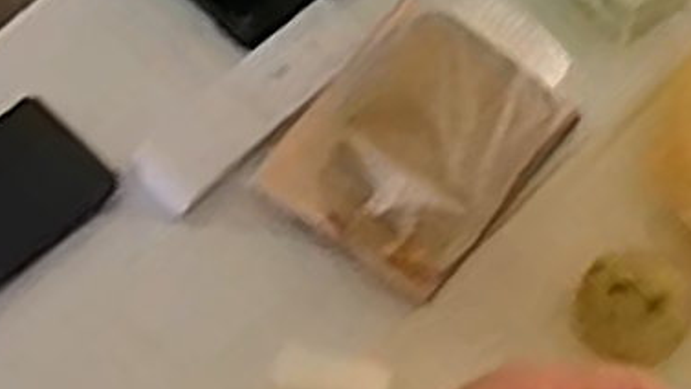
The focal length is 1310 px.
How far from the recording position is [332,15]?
68.5 cm

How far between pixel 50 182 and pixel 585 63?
276 mm

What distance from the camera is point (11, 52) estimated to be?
2.245ft

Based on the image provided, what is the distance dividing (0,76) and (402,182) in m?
0.249

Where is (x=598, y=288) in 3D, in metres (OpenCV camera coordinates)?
(0.115, 0.043, 0.591)

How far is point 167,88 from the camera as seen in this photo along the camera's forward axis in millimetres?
670

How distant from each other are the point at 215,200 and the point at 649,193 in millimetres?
210

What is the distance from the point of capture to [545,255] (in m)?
0.633

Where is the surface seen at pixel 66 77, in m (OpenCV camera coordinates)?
(-0.142, -0.059, 0.677)

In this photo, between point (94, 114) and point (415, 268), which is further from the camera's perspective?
point (94, 114)

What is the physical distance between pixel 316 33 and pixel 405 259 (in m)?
0.141

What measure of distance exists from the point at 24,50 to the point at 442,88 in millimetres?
247

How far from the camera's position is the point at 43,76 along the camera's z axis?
2.224 feet

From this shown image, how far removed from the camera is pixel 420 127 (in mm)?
548

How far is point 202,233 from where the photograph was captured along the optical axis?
63.8 cm

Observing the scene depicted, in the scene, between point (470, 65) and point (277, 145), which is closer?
point (470, 65)

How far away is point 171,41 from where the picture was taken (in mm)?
682

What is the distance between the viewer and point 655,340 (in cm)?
58.1

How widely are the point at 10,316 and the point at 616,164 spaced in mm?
303

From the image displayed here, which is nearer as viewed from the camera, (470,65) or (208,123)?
(470,65)

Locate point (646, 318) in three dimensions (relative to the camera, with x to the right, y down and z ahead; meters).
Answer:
(0.136, 0.056, 0.584)
